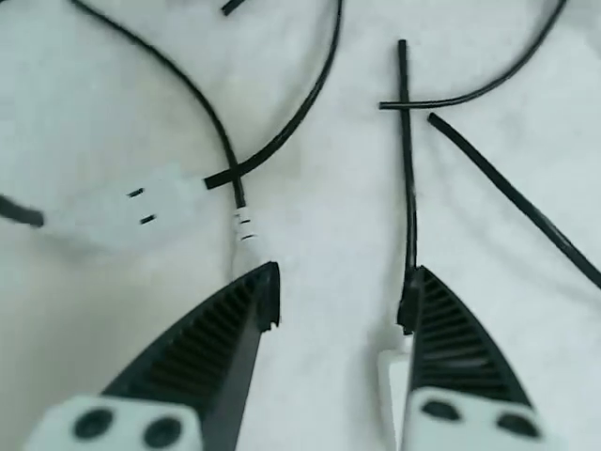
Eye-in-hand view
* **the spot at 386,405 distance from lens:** 0.185 metres.
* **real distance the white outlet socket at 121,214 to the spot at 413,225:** 0.131 metres.
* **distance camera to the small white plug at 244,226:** 0.191 metres.
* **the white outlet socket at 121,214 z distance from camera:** 0.190 metres.
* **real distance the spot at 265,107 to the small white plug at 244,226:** 0.055 metres.
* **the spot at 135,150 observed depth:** 0.191 metres.
